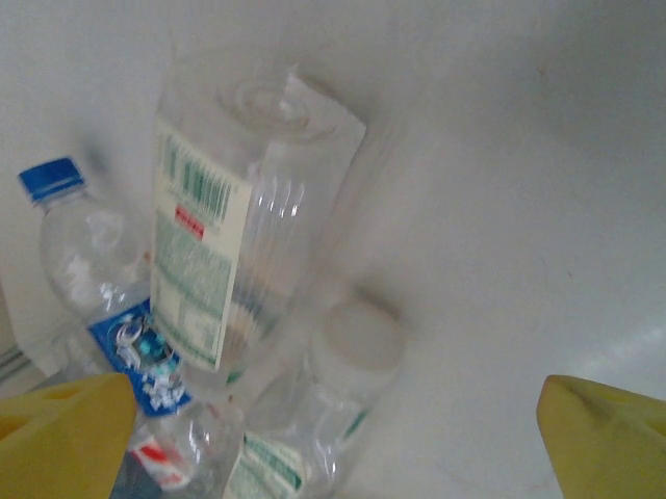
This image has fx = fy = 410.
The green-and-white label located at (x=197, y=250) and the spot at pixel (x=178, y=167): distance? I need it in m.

approx 0.029 m

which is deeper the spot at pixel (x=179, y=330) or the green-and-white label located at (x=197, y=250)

The spot at pixel (x=179, y=330) is further.

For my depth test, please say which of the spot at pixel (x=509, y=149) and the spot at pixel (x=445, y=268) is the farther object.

That would be the spot at pixel (x=445, y=268).

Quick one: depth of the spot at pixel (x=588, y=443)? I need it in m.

Around 0.077 m.

